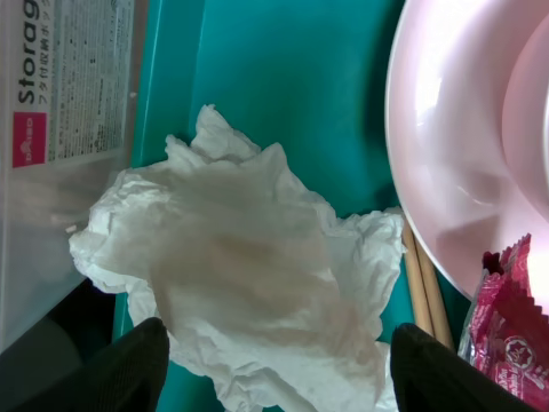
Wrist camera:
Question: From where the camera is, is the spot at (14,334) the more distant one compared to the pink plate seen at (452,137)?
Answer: no

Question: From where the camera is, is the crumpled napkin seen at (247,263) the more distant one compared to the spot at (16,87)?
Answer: yes

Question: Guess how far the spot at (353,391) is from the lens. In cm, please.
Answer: around 10.5 centimeters

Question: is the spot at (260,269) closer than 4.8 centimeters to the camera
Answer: no

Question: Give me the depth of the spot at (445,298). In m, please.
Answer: around 0.155 meters

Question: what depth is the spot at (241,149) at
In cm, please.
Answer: around 14.5 centimeters

